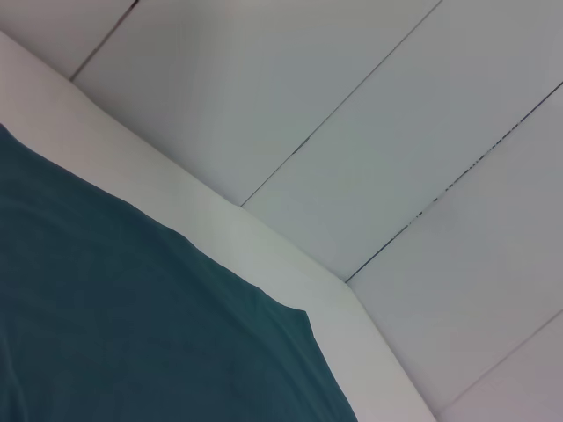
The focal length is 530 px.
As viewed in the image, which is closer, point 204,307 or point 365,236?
point 204,307

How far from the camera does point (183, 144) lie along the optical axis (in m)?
0.953

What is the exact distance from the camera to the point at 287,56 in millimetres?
928

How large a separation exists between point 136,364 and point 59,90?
1.660 feet

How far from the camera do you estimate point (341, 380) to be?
776 mm

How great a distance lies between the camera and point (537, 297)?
3.270ft

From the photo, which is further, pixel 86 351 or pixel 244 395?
pixel 244 395

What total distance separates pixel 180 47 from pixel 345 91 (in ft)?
1.037

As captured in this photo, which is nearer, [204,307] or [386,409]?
[204,307]

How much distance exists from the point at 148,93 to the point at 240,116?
166 mm

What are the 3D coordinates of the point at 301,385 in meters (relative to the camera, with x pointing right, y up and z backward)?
(0.031, -0.206, -0.648)

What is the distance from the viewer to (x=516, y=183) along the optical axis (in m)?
1.127

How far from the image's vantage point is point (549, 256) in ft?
3.337

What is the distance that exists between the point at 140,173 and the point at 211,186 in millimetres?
246

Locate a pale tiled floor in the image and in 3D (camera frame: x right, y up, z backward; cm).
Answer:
(396, 132), at (24.6, 16.8, -109.3)

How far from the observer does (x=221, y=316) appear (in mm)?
622

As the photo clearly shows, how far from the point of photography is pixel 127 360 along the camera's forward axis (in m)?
0.434

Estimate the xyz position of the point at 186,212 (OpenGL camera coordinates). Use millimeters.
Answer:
(-134, 4, -803)
